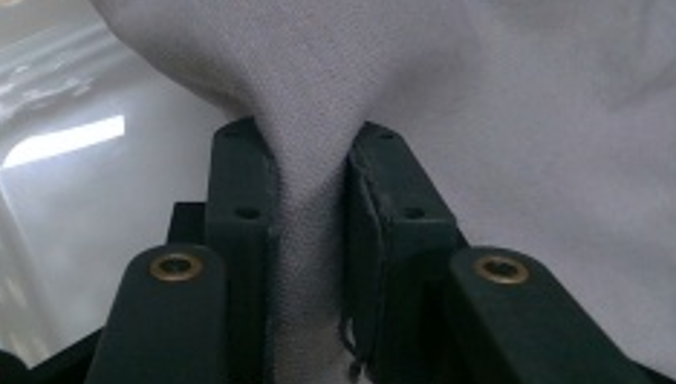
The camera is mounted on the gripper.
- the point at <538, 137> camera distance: 16.8cm
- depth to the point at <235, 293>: 7.9cm
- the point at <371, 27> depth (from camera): 10.1cm
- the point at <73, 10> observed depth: 17.3cm
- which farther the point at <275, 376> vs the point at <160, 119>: the point at <160, 119>
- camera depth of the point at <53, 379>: 6.4cm
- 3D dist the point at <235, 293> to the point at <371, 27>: 4.9cm
